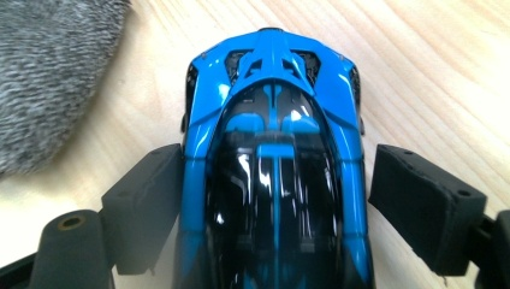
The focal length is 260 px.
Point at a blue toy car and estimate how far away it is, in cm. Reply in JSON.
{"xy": [273, 233], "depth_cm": 7.0}
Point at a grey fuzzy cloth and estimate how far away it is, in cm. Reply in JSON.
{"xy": [59, 33], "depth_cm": 10.9}
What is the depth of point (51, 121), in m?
0.098
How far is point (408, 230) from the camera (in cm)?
7.4
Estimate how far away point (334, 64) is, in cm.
8.8
